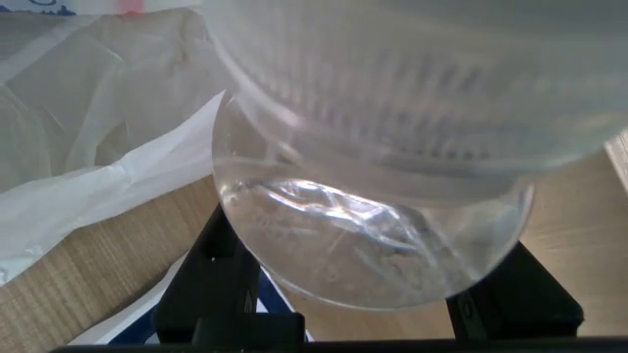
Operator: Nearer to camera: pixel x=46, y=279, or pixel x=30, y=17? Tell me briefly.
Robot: Weighing pixel x=46, y=279 against pixel x=30, y=17 for camera distance, the nearer is pixel x=46, y=279.
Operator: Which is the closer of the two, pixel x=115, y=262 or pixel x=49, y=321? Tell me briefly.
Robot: Measured from the camera, the closer of pixel x=115, y=262 and pixel x=49, y=321 is pixel x=49, y=321.
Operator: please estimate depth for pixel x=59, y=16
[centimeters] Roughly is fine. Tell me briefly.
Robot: Measured from the camera, pixel x=59, y=16 is 22 cm away.
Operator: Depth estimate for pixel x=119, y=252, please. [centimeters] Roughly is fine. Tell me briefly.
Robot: The depth of pixel x=119, y=252 is 21 cm.
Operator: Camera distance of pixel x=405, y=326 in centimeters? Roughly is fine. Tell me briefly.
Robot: Relative to the camera, pixel x=405, y=326 sits at a depth of 39 cm.
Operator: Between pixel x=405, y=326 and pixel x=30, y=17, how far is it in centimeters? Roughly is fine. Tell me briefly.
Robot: The Euclidean distance from pixel x=30, y=17 to pixel x=405, y=326 measures 45 cm.
